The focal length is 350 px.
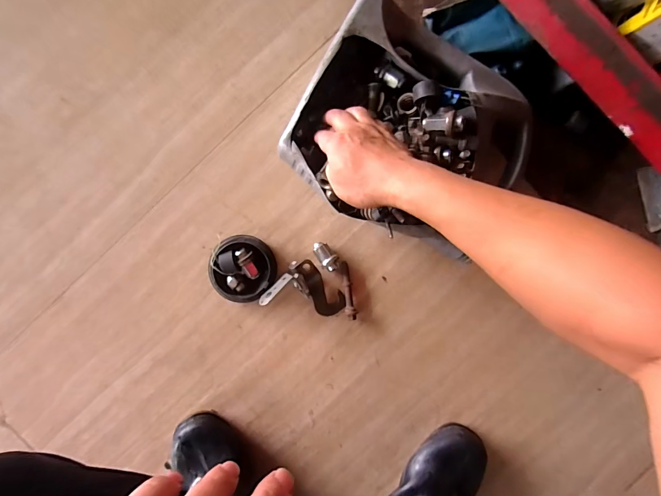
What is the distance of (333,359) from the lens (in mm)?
528

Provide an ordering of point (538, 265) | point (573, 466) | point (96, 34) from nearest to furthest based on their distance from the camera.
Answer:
point (538, 265) < point (96, 34) < point (573, 466)

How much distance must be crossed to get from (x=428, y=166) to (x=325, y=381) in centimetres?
35.7

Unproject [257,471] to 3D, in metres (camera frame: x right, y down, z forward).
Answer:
(-0.107, 0.322, 0.512)

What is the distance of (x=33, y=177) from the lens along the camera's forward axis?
0.472 m

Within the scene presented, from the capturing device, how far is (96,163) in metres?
0.475

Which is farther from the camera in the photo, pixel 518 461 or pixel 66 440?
pixel 518 461

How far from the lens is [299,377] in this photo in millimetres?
524

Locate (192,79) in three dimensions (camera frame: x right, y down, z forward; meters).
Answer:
(-0.200, -0.243, 0.485)

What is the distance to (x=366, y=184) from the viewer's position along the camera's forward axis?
13.25 inches

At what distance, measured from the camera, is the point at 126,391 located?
19.77 inches

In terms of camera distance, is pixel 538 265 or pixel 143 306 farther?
pixel 143 306

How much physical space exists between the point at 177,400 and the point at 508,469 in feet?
1.690

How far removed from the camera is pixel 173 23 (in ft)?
1.567

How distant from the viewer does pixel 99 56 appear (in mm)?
472

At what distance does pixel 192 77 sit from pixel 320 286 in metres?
0.352

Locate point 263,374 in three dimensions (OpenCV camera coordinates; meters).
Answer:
(-0.101, 0.187, 0.519)

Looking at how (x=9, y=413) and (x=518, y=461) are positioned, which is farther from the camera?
(x=518, y=461)

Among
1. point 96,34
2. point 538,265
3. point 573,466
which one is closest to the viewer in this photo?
point 538,265

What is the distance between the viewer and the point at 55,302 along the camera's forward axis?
1.581 ft

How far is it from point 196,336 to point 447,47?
20.46 inches

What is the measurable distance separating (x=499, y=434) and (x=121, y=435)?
56.7 centimetres

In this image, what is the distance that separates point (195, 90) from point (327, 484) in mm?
615
